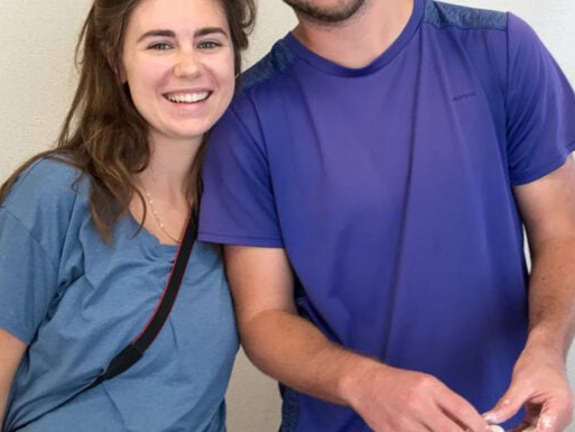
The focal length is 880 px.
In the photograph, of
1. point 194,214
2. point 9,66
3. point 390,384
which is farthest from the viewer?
point 9,66

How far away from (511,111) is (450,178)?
0.58 ft

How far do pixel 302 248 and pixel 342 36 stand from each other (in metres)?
0.36

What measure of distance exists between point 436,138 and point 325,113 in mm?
186

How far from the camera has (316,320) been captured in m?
1.47

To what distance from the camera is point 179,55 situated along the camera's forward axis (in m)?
1.32

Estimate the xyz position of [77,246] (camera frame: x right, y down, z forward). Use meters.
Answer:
(-0.30, 0.04, 1.27)

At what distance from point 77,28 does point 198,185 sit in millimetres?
594

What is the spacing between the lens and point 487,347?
4.67ft

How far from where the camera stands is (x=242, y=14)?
56.8 inches

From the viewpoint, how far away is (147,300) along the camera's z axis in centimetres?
129

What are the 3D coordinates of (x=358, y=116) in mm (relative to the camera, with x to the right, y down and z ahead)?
(116, -164, 1435)

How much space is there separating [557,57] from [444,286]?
3.39 feet

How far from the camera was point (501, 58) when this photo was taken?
4.76ft

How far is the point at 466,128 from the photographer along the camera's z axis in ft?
4.67

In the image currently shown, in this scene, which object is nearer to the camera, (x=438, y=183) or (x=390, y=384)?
(x=390, y=384)

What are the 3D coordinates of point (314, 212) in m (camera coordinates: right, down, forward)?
(0.04, -0.01, 1.42)

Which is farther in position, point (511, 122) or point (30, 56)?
point (30, 56)

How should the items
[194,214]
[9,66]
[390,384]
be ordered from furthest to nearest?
[9,66] > [194,214] > [390,384]

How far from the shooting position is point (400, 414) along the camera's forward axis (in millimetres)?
1131

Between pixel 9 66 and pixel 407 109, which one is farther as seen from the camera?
pixel 9 66

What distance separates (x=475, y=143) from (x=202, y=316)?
522 mm

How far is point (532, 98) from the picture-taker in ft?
4.78
